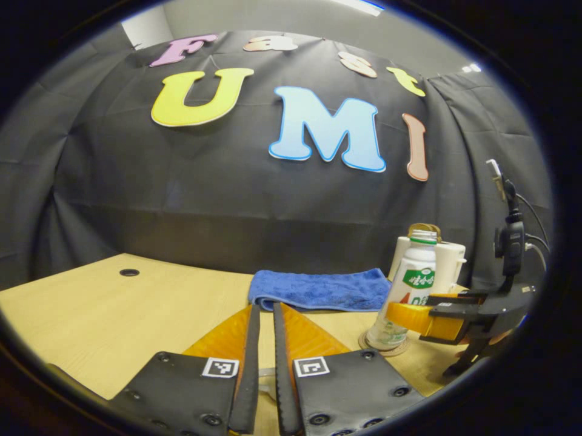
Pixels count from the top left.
> camera to the blue cloth at 319,289 distance pls
I need it in cm. Tell me briefly.
Maybe 46.9 cm.
> Depth check: is the spot at pixel 187,111 in front of the desk at 117,315 from the camera's point of view? Return a boolean.
false
> Estimate depth: the spot at pixel 256,92. I need it in cm. Tell me briefly.
Around 62.5 cm.
> i need the depth for the bottle at 407,290
I need it in cm. Tell me briefly.
Close to 21.4 cm.
